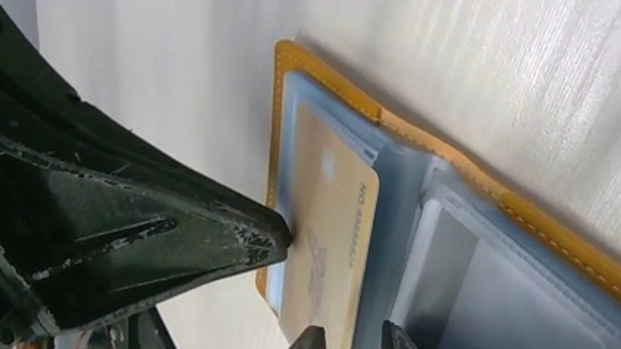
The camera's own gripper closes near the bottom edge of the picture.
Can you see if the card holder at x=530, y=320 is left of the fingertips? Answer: No
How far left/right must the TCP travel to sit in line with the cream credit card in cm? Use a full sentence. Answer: With respect to the gripper tips, the lateral displacement of the cream credit card is 0.6 centimetres to the left.
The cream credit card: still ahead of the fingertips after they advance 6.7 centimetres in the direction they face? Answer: No
